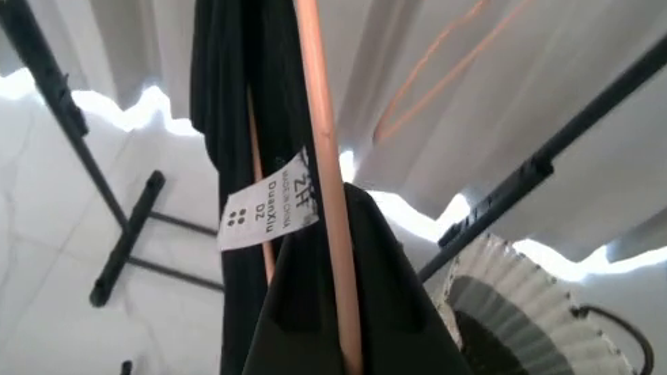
the depth at the surface at (56, 186), in cm? Digits only. 112.2
I need to know which of the surface at (50, 284) and the surface at (110, 175) is farther from the camera. surface at (110, 175)
Say which is more distant from the camera: the surface at (162, 252) or the surface at (656, 118). surface at (162, 252)
For the log: distance between the surface at (656, 118) and the surface at (50, 284), in cm? Digits only. 137.8
distance from camera to the surface at (117, 287), in cm? Digits only. 104.2
Depth estimate for the surface at (408, 79), please. Answer in cm. Digits only. 99.1
In the actual world, the surface at (56, 186) is how far from the surface at (117, 287), in cm? Digits only. 33.9
